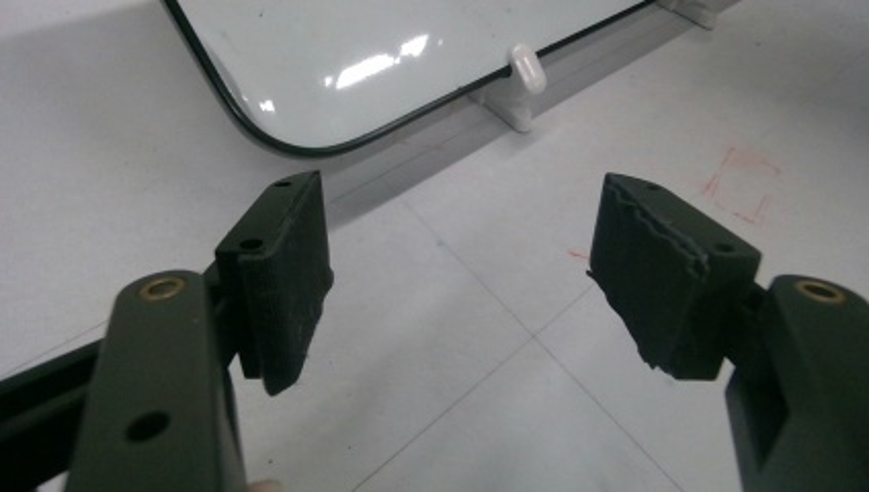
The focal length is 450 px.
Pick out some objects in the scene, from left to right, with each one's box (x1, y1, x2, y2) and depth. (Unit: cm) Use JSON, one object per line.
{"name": "glass panel", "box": [166, 0, 639, 154], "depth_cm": 15.4}
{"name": "white plastic clip", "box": [478, 45, 547, 133], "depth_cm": 20.4}

